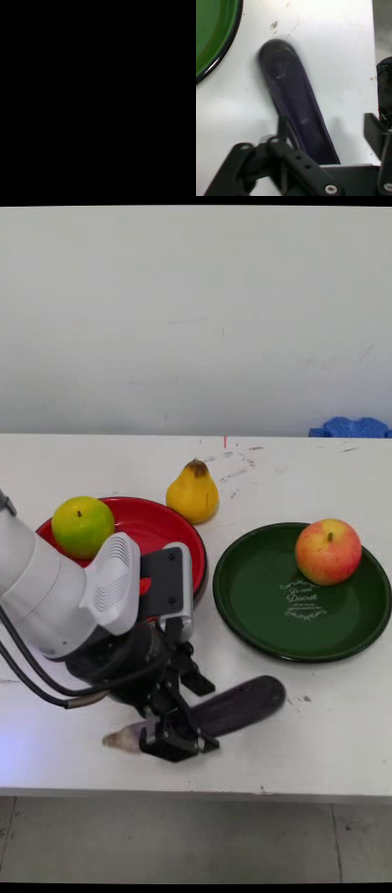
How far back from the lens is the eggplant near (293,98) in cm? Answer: 23.5 cm
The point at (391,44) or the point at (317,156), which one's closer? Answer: the point at (317,156)
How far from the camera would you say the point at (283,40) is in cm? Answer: 26.0 cm
